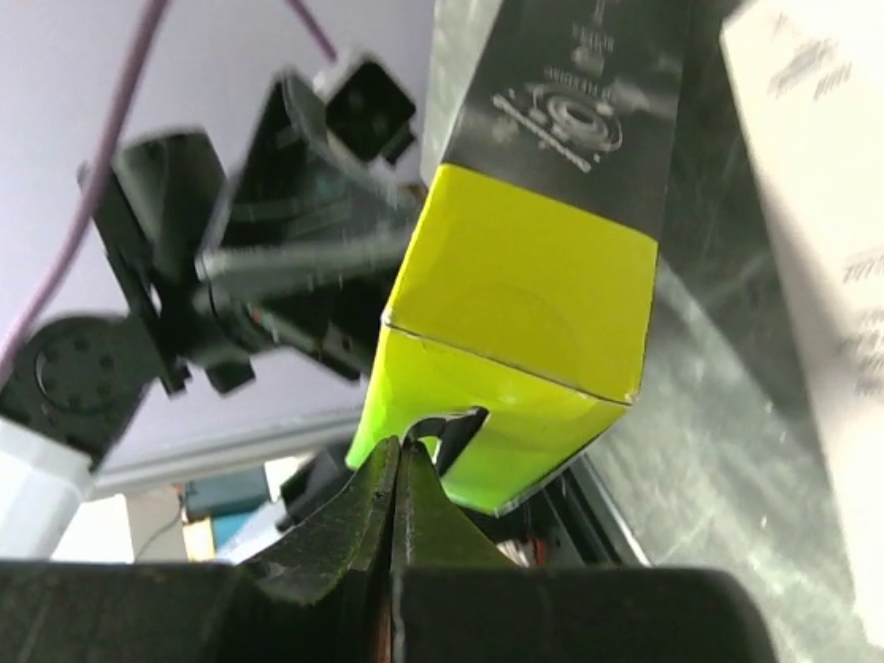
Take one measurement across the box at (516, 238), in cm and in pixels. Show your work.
True size ≈ 5.3 cm
Endpoints: (422, 215), (653, 273)
Size in pixels = sqrt((653 - 422)^2 + (273 - 215)^2) = 238 px
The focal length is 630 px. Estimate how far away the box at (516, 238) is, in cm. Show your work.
Distance = focal length * true size / size in pixels = 630 * 5.3 / 238 = 14.0 cm
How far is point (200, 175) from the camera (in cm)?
30.7
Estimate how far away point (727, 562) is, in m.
0.249
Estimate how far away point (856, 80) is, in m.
0.132
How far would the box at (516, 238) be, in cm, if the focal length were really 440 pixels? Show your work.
Distance = focal length * true size / size in pixels = 440 * 5.3 / 238 = 9.8 cm
